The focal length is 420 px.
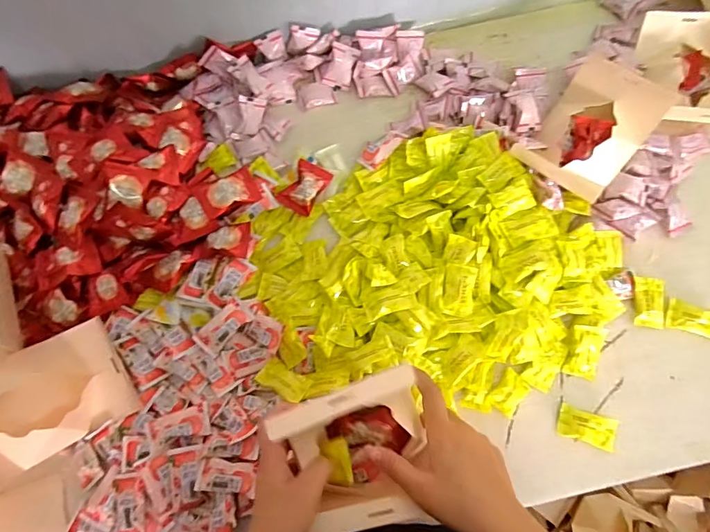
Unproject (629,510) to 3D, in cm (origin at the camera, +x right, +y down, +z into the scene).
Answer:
(60.9, 54.3, 93.0)

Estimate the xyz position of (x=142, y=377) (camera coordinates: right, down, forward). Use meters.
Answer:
(-0.263, 0.139, 0.521)

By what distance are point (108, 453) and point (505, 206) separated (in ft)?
1.91

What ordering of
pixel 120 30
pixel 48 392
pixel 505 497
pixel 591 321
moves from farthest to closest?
pixel 120 30
pixel 591 321
pixel 48 392
pixel 505 497

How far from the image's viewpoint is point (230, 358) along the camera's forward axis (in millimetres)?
537

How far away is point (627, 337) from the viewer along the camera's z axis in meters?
0.54

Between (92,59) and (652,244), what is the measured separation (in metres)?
0.81

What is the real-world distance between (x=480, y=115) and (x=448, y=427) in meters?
0.45

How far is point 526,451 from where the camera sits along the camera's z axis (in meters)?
0.51

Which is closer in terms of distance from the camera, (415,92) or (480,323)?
(480,323)

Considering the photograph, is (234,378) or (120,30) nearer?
(234,378)

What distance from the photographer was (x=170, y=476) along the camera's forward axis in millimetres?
485

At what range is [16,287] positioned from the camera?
1.819 feet

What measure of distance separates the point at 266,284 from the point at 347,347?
0.15 meters

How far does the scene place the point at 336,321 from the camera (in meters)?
0.52

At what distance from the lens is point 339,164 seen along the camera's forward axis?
0.62 m

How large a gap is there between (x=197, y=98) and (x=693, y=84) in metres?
0.72

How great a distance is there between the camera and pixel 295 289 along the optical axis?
55.3cm

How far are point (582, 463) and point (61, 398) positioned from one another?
0.62m

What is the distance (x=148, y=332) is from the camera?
1.789 feet

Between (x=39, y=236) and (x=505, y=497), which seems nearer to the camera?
(x=505, y=497)

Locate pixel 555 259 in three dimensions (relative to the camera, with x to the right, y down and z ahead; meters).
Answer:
(0.250, -0.008, 0.525)

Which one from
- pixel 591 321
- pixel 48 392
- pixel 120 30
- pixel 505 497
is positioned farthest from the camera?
pixel 120 30
